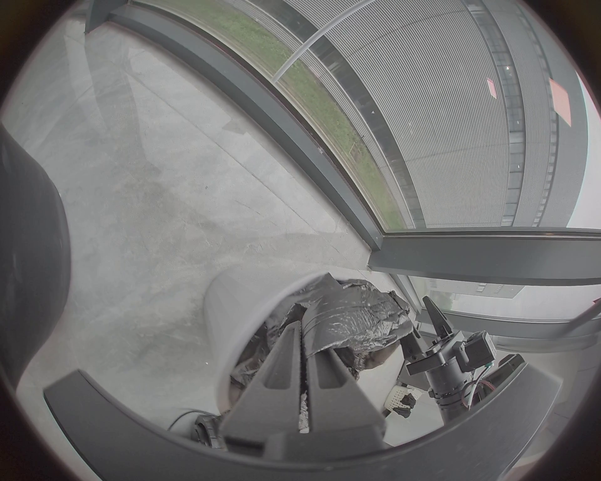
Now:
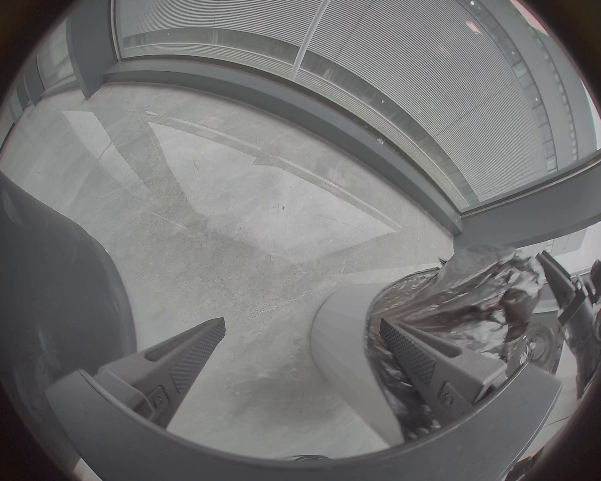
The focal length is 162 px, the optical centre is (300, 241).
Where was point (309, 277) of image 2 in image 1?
[213, 250]
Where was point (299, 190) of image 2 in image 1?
[225, 175]
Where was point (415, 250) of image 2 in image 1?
[324, 252]
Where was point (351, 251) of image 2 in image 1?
[257, 238]
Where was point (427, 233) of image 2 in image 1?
[342, 241]
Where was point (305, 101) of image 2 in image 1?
[263, 96]
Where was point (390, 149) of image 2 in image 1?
[328, 160]
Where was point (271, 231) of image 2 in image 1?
[191, 205]
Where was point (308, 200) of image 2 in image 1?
[230, 186]
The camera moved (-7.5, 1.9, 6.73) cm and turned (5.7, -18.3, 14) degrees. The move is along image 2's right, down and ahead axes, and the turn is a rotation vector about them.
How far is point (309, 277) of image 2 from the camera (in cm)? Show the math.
Same point in image 1: (213, 250)
Lens distortion: too large to triangulate
Depth ≈ 27.2 cm
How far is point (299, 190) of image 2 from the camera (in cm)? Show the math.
Same point in image 1: (225, 175)
Lens distortion: too large to triangulate
Depth ≈ 29.9 cm
